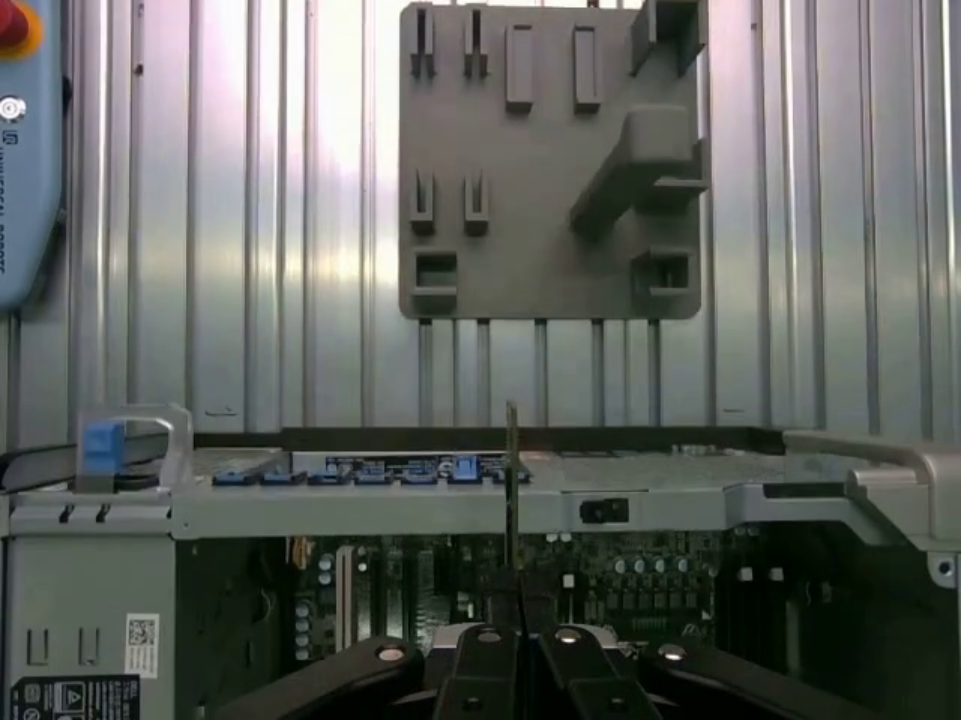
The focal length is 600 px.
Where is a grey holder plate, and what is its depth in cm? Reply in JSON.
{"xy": [529, 113], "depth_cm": 40.8}
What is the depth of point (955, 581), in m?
0.246
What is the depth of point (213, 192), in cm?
40.6
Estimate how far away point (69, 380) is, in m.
0.398
